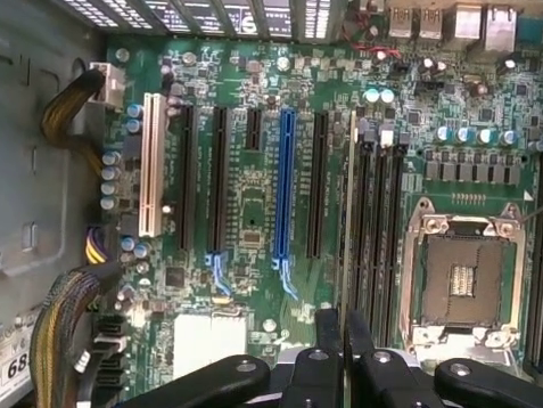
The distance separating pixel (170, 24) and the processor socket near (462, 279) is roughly 9.2 inches.
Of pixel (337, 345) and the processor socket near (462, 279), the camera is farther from the processor socket near (462, 279).
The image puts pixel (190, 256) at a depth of 11.2 inches.
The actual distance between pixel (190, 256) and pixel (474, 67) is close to 8.3 inches.
